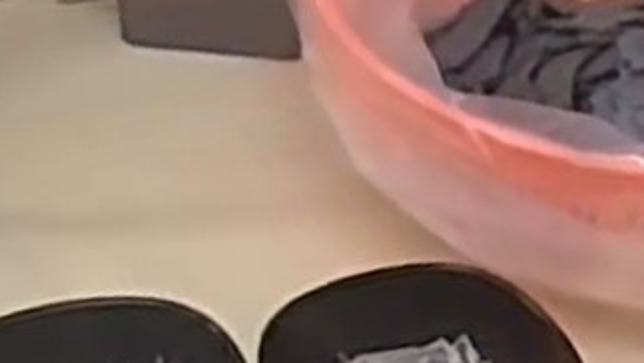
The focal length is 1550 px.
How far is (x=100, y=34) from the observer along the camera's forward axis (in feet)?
2.43

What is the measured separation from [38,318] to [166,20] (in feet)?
0.72

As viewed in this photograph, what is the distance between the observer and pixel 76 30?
0.74 m

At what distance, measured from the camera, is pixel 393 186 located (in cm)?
57.4

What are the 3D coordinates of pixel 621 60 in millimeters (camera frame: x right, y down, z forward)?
(121, -49, 622)

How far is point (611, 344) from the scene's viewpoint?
59.4 cm

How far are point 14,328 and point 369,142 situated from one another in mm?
143

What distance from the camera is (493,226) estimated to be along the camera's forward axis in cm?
55.3

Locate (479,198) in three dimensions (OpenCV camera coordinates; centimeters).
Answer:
(5.6, 0.6, 54.6)

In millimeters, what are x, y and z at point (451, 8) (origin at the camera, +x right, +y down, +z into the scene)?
(59, -79, 703)

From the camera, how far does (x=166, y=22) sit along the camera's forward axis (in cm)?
72.3

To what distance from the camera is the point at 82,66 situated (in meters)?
0.73

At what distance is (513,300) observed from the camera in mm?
558

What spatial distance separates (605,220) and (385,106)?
0.290 feet

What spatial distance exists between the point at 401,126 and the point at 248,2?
7.26 inches

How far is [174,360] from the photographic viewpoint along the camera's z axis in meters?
0.55

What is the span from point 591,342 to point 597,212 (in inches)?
3.20
